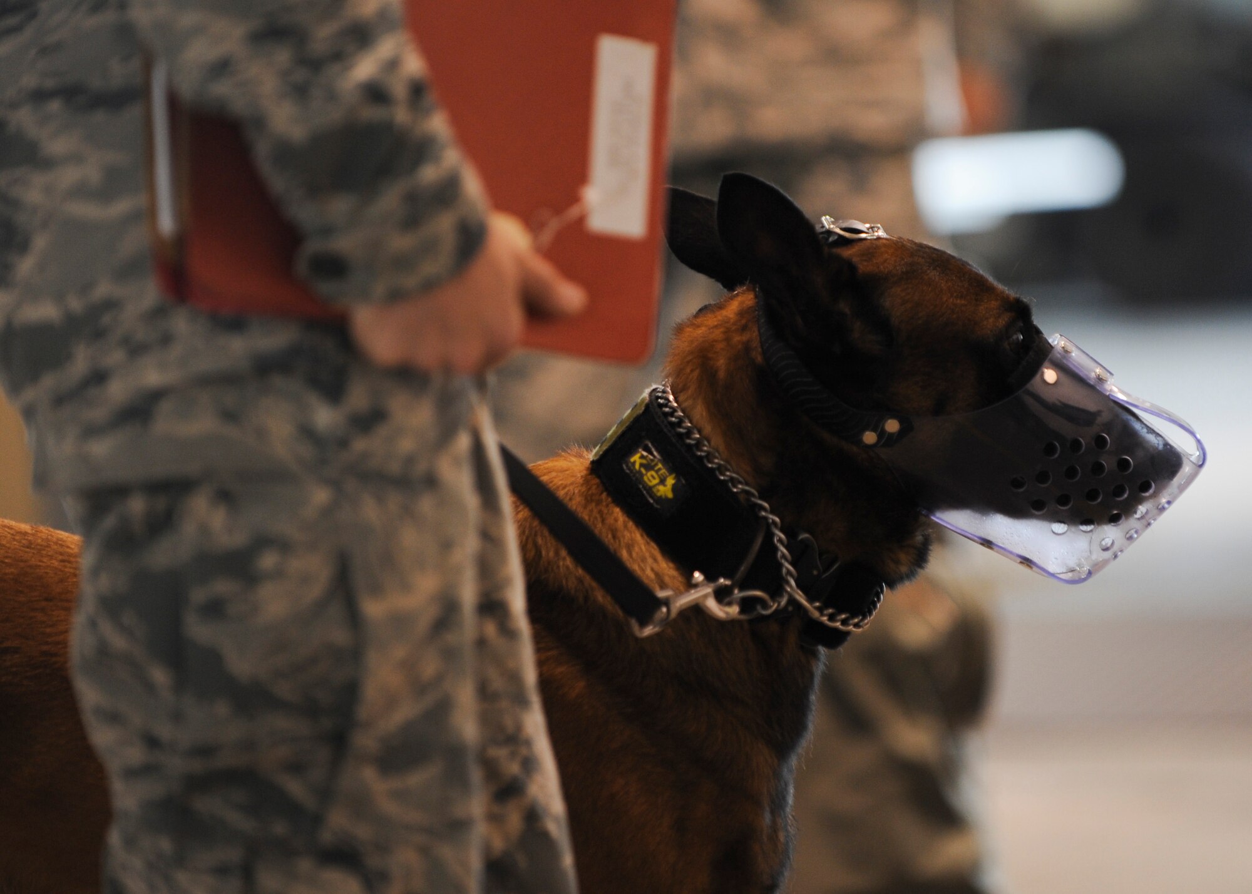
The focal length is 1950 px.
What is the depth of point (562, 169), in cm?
90.4
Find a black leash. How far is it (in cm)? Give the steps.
Pixel: (582, 543)
Endpoints: (499, 446), (655, 620)
Span in pixels = √((655 − 499)² + (620 − 446)²) = 234 px
Real span ≈ 13.1 cm
Depth = focal length × real span / span in pixels = 1950 × 13.1 / 234 = 109.2 cm
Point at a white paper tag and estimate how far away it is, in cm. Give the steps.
Pixel: (622, 136)
Endpoints: (617, 234), (625, 39)
Span in pixels = √((625 − 617)² + (234 − 39)²) = 195 px
Real span ≈ 9.1 cm
Depth = focal length × real span / span in pixels = 1950 × 9.1 / 195 = 91.0 cm
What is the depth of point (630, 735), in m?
1.11
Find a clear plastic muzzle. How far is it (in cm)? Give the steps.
Pixel: (1051, 467)
Endpoints: (899, 477), (1204, 457)
Span in pixels = √((1204 − 899)² + (477 − 457)²) = 306 px
Real span ≈ 18.4 cm
Depth = focal length × real span / span in pixels = 1950 × 18.4 / 306 = 117.3 cm
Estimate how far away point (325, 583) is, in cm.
86.3
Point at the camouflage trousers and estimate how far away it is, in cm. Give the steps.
Pixel: (320, 677)
Endpoints: (84, 580), (557, 782)
Span in pixels = √((557 − 84)² + (782 − 580)²) = 514 px
Real span ≈ 23.2 cm
Depth = focal length × real span / span in pixels = 1950 × 23.2 / 514 = 88.0 cm
